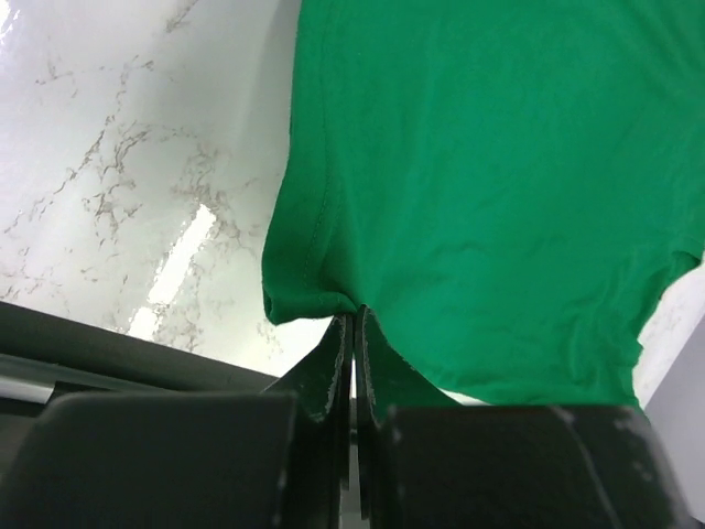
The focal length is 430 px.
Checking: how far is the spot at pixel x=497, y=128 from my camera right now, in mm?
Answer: 295 mm
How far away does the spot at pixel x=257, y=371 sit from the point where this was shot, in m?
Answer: 0.270 m
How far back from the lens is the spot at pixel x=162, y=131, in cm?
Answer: 19.4 cm
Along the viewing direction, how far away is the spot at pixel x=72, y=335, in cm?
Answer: 20.6 cm
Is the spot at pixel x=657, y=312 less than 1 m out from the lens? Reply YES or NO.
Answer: YES
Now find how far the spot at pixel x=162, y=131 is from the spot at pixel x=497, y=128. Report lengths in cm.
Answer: 21.3 cm
